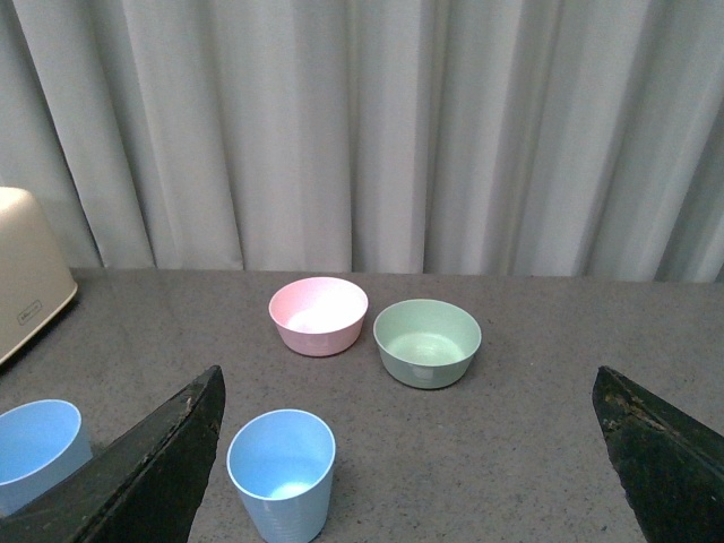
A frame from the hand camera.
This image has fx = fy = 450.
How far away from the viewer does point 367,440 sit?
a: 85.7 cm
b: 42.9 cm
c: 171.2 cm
b

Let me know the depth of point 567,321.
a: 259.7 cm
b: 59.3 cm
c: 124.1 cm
b

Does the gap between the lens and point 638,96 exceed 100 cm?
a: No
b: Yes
a

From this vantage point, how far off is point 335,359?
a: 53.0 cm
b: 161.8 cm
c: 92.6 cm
a

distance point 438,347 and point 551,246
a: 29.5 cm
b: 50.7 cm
a

